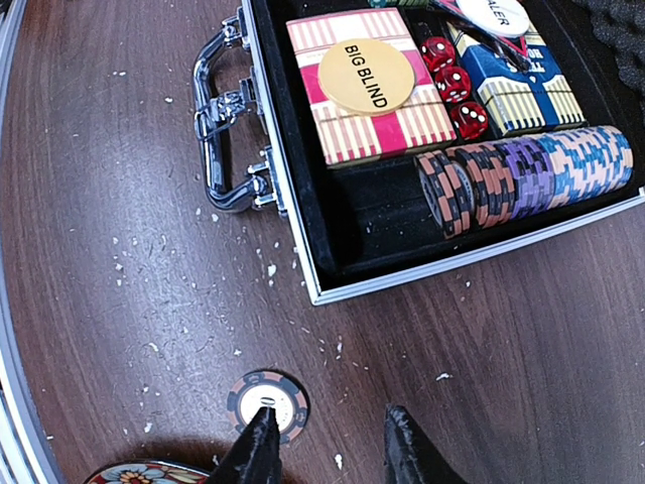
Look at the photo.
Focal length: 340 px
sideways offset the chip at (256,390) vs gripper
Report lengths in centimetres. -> Looks like 3.6 cm to the left.
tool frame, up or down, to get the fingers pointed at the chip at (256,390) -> For pointing at the chip at (256,390), the required vertical shift in the tool frame is down.
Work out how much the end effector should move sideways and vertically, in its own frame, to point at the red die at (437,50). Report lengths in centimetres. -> Aligning the claw with the red die at (437,50) in the gripper frame takes 6.0 cm to the right and 11.8 cm up.
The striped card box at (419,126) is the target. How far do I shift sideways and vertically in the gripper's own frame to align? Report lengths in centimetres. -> It's 4.1 cm to the right and 7.5 cm up in the gripper's frame.
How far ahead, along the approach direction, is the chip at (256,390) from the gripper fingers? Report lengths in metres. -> It's 0.048 m.
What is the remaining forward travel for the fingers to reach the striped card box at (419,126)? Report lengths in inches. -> 3.8 in.
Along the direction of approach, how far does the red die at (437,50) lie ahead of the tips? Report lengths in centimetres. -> 13.3 cm or so.
